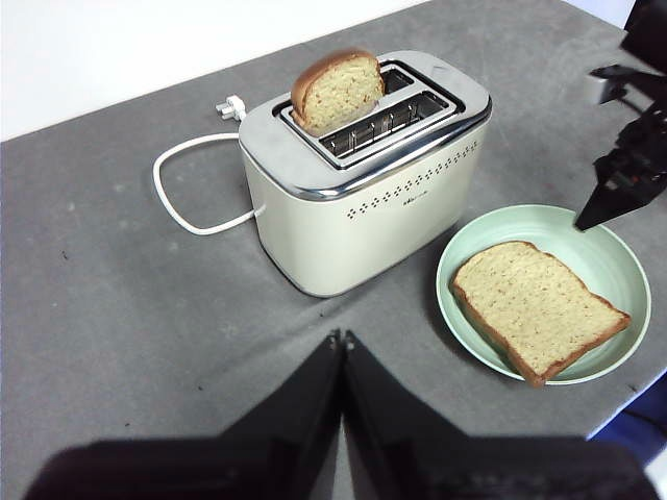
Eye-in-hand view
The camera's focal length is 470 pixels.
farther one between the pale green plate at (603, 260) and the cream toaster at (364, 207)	pale green plate
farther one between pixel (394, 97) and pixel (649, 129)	pixel (394, 97)
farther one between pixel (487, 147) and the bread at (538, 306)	pixel (487, 147)
